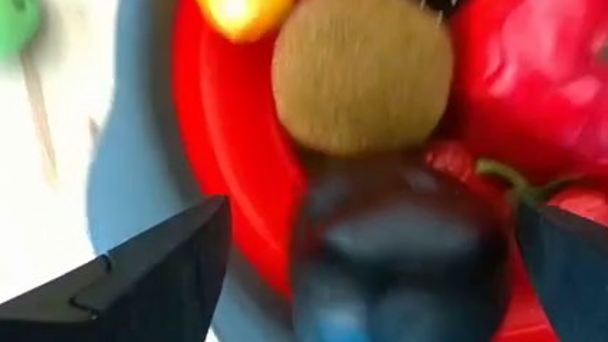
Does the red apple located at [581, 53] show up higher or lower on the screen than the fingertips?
The red apple located at [581, 53] is higher in the frame.
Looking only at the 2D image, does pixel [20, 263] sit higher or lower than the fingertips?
Pixel [20, 263] is lower in the 2D image.
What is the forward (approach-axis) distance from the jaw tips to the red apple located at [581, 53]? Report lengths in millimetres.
Approximately 26 millimetres.
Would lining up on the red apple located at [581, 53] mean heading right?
Yes.
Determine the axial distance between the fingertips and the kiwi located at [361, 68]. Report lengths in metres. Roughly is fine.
Something like 0.03 metres.
